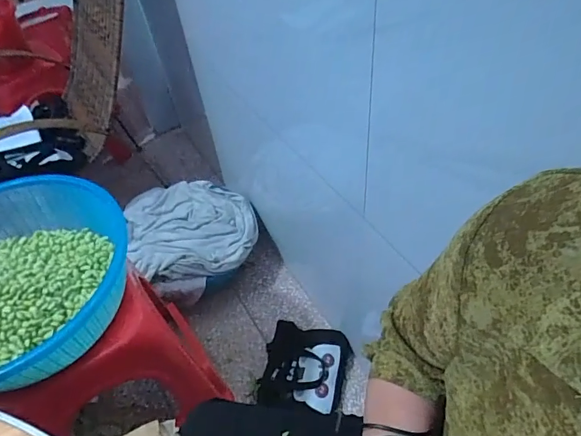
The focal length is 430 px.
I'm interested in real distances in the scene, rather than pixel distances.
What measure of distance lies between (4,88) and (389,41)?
1.680 metres

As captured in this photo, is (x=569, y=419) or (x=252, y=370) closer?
(x=569, y=419)

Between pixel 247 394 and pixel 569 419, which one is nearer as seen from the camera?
pixel 569 419

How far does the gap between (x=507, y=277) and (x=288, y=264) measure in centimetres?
113.5

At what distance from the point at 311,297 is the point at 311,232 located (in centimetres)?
20.2

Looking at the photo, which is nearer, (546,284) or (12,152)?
(546,284)

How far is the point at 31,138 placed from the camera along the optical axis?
1.199m

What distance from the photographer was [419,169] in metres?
0.542

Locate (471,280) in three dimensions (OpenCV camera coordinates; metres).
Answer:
(0.116, 0.040, 0.274)

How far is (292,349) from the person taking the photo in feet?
3.942

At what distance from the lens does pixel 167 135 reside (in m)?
1.873

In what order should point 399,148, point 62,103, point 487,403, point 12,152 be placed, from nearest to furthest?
point 487,403
point 399,148
point 12,152
point 62,103

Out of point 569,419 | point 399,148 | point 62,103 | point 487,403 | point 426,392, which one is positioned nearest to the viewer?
point 569,419

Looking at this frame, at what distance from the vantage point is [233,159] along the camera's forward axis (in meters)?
1.528

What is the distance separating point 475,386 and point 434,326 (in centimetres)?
6.2

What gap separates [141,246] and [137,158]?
662mm

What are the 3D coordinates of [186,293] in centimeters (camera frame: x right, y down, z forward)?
(-29.5, 21.6, 121.8)

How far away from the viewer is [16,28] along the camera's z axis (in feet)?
4.966

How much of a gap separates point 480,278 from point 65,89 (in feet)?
5.602

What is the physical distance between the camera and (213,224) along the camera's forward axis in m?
1.330

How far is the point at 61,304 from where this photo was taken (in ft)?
2.479

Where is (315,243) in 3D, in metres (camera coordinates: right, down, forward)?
(0.078, 0.080, 1.337)

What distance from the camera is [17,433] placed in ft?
1.329
